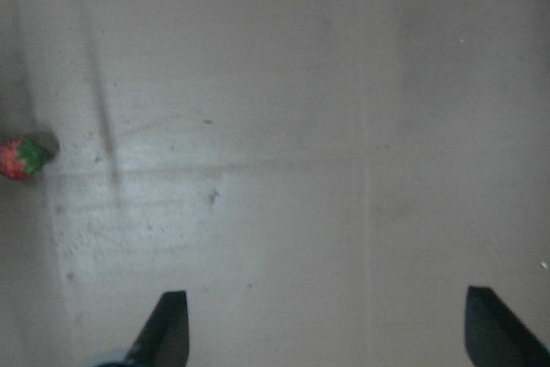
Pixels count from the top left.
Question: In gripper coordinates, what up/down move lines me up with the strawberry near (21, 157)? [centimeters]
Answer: The gripper's vertical error to the strawberry near (21, 157), expressed in its own frame, is 2.4 centimeters up.

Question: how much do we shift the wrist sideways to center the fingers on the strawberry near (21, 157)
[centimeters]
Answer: 21.3 centimeters to the left to line up with the strawberry near (21, 157).

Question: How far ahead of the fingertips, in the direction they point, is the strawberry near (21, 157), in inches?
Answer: About 7.0 inches along the axis.

